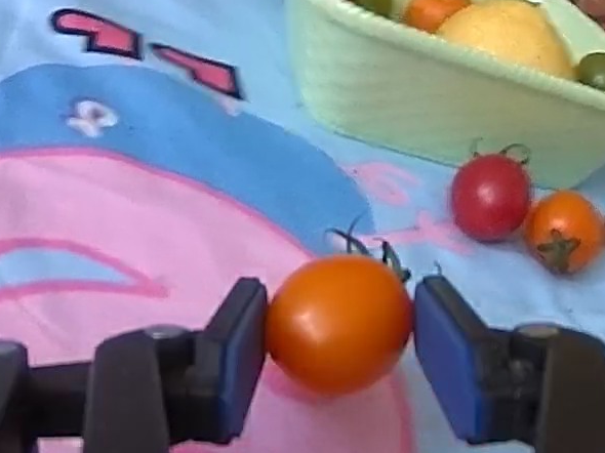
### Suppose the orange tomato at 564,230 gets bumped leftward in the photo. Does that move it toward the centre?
yes

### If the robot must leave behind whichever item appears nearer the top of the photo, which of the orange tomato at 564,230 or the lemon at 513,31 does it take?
the orange tomato

